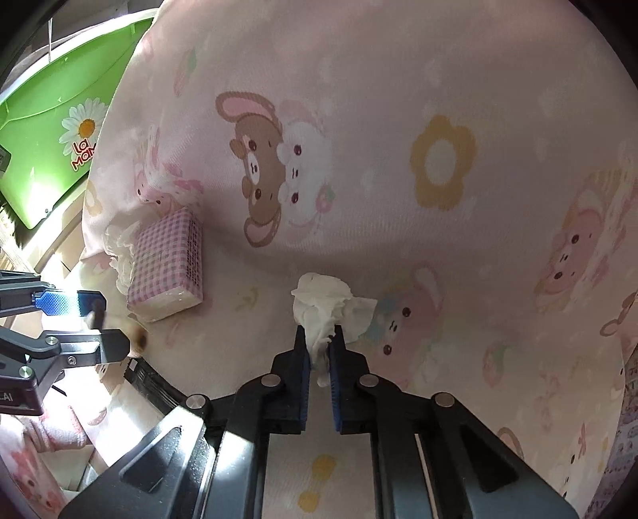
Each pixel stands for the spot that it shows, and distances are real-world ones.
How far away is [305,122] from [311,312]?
87mm

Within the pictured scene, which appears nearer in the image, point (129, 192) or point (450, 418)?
point (450, 418)

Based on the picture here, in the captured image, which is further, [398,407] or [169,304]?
[169,304]

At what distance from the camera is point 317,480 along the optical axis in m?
0.089

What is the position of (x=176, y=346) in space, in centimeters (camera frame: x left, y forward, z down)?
(9.1, 13.2, 4.9)

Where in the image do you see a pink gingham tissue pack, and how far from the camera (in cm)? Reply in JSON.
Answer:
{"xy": [168, 264], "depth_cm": 13.2}

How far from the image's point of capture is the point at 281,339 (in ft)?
0.449

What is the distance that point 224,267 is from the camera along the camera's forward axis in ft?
0.547

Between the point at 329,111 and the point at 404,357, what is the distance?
131 millimetres

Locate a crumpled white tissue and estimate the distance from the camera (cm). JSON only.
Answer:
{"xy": [325, 308], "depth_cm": 10.9}

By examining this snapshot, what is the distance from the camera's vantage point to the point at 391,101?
71 millimetres

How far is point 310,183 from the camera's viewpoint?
11.4 cm

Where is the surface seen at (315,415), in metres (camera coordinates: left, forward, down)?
(0.002, 0.111, 0.075)

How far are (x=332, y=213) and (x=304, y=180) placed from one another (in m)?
0.021

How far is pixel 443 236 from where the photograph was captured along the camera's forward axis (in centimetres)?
9.6

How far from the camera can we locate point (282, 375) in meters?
0.084

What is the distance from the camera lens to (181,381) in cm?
11.9

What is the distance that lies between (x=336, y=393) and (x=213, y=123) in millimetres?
139

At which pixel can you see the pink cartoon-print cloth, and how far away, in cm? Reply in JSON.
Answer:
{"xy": [439, 248], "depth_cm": 10.1}

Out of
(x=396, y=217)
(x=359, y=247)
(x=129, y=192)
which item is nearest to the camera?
(x=396, y=217)
